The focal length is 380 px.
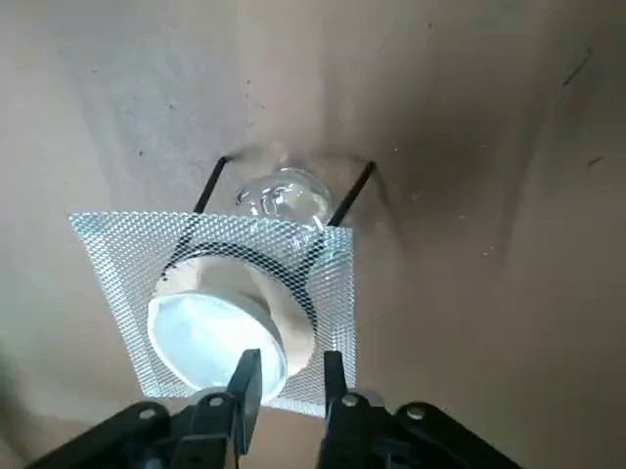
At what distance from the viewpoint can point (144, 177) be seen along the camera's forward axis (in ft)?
0.996

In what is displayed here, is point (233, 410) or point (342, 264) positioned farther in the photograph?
point (342, 264)

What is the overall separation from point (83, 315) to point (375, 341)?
1.043 ft

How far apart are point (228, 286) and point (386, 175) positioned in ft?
0.483

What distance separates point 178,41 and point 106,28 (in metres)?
0.051

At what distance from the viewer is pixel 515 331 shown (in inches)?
12.20

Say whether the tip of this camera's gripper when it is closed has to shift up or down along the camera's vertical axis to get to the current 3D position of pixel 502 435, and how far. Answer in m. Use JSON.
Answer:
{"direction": "down", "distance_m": 0.148}

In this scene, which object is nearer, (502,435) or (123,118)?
(123,118)

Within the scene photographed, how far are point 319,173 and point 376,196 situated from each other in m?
0.044

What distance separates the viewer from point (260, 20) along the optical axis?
22.6 cm

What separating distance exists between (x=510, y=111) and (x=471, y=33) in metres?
0.051

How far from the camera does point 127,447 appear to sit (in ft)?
0.304

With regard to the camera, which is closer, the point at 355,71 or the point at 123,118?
the point at 355,71

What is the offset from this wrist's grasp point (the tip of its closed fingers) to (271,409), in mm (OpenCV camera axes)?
(-41, 147, 282)

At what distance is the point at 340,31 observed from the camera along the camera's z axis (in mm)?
221

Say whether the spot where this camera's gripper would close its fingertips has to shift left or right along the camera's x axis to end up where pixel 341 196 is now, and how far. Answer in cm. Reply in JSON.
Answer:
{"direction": "right", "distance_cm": 2.9}

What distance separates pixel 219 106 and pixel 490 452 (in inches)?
9.72

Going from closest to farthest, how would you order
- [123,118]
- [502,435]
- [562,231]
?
[562,231]
[123,118]
[502,435]

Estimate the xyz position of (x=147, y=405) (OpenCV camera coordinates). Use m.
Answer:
(-0.047, 0.048, 0.105)

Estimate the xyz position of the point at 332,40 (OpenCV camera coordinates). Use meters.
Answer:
(0.011, -0.117, 0.225)

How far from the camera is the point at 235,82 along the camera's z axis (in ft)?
0.819

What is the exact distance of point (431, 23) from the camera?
210mm

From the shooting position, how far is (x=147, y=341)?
0.660 ft

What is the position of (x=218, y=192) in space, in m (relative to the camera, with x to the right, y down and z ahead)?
(-0.075, -0.034, 0.297)

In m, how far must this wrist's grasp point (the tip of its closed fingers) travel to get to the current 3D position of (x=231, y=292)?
0.041

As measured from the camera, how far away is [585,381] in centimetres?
32.3

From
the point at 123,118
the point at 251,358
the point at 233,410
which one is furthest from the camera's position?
the point at 123,118
